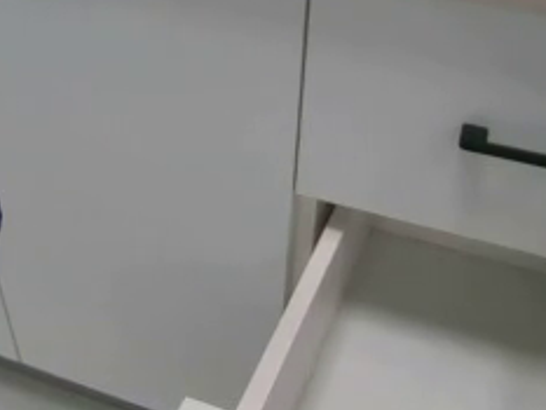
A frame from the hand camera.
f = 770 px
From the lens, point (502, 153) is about sixty centimetres away.
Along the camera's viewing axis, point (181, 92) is sixty-nine centimetres out.
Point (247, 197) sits seventy-four centimetres from the camera.
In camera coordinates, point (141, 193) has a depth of seventy-eight centimetres.
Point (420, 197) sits sixty-eight centimetres from the camera.
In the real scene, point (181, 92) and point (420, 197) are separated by twenty-three centimetres, point to point.
